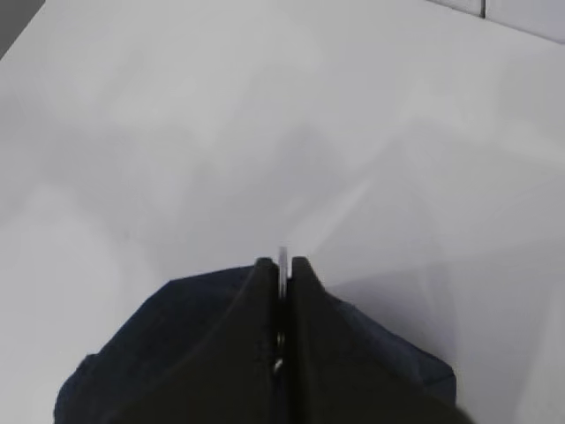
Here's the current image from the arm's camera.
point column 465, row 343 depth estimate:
11 inches.
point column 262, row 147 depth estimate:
16 inches.
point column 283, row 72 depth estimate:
17 inches.
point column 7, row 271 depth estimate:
18 inches.
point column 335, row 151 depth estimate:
15 inches.
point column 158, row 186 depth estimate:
17 inches.
